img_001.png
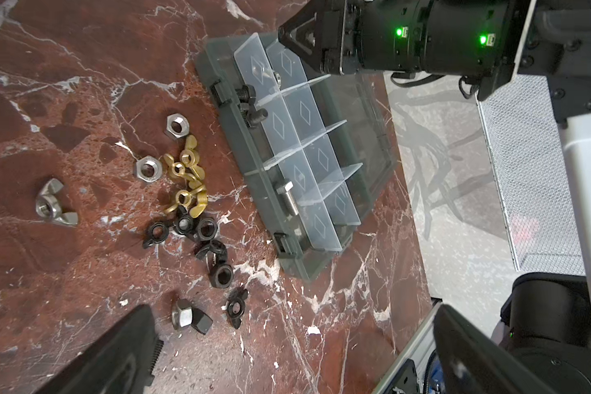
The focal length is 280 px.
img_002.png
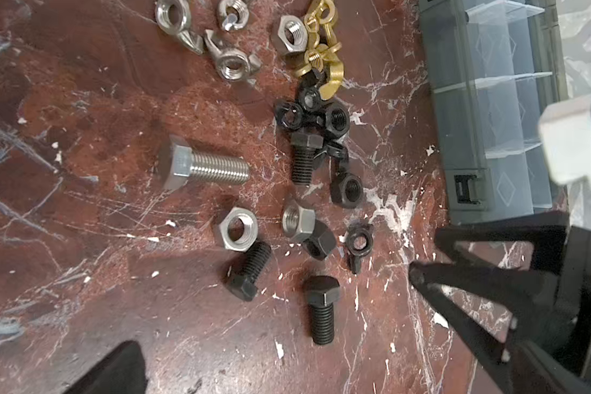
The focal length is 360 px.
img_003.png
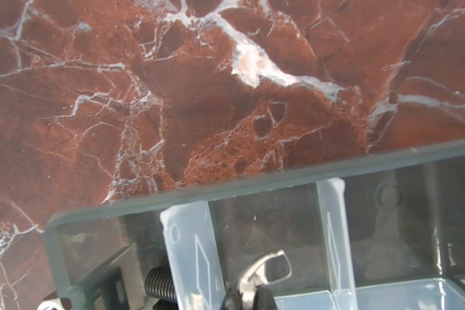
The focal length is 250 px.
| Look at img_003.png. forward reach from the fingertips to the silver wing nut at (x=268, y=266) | 0.05m |
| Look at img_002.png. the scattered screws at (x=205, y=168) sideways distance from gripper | 0.07m left |
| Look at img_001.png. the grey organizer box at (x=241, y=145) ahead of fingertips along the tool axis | 0.25m |
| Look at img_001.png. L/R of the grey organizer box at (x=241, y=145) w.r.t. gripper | Left |
